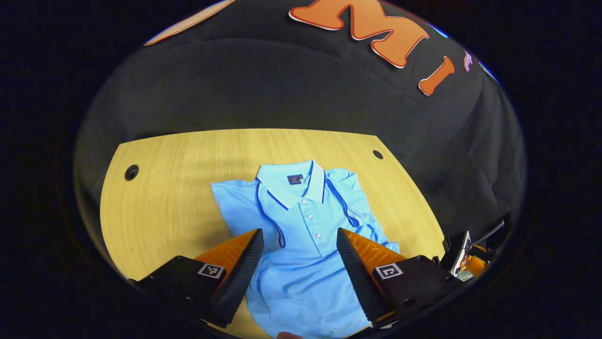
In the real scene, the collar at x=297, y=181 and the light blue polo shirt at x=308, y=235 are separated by fourteen centimetres, point to point.
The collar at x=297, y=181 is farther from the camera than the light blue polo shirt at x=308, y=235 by eight centimetres.
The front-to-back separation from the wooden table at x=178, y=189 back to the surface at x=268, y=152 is fifteen centimetres.
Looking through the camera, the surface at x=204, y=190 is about twenty-seven centimetres away.
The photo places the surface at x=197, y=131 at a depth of thirty-six centimetres.
